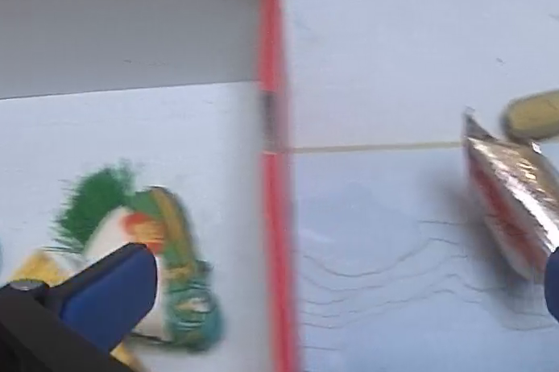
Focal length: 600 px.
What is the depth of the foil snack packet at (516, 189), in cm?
30.0
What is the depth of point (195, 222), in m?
0.320
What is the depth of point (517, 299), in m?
0.303
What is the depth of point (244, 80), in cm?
37.4
